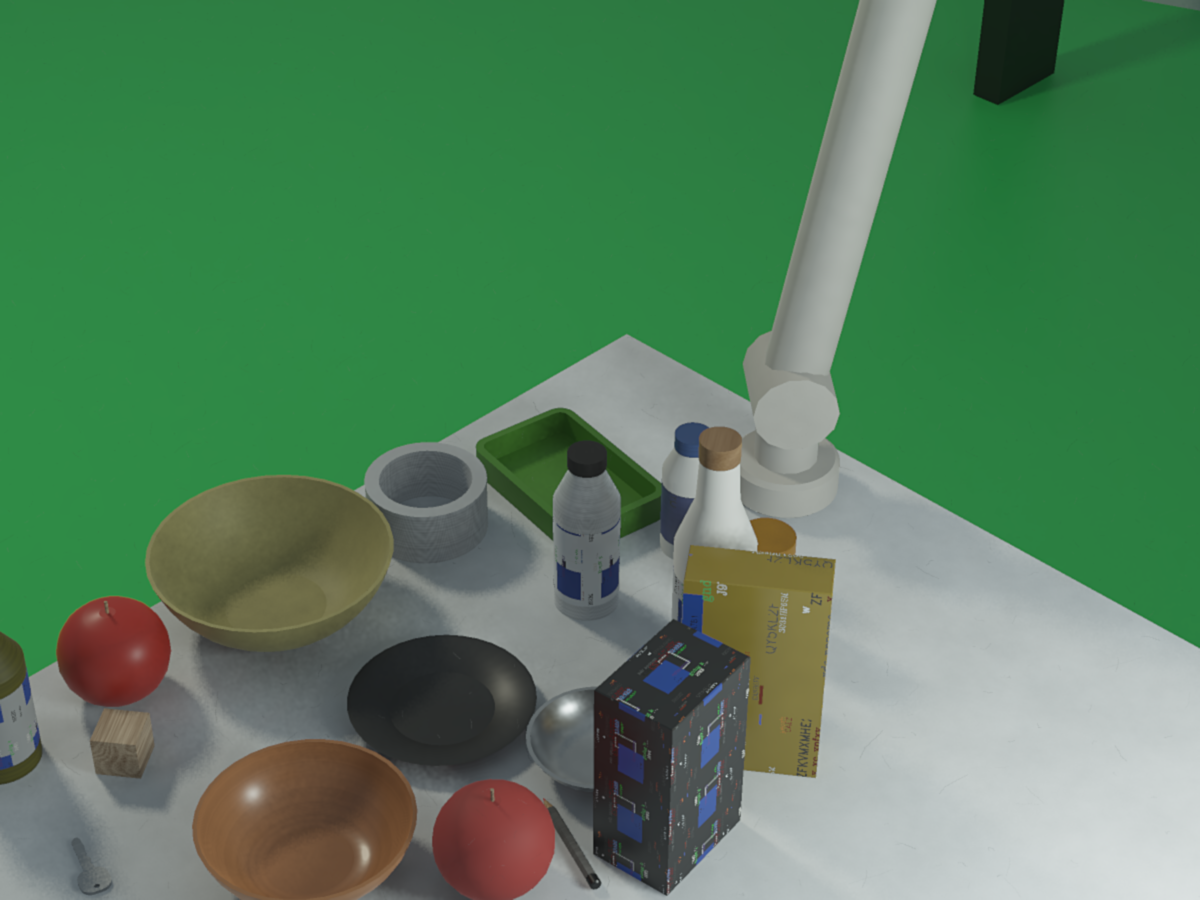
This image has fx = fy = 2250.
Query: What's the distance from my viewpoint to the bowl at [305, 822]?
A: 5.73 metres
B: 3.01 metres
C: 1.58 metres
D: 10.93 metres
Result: C: 1.58 metres
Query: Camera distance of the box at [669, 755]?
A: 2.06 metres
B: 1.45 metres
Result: B: 1.45 metres
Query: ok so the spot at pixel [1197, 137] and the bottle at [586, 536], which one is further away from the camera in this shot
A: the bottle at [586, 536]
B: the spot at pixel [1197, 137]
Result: B: the spot at pixel [1197, 137]
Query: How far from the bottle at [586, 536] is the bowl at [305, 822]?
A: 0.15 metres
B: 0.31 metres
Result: B: 0.31 metres
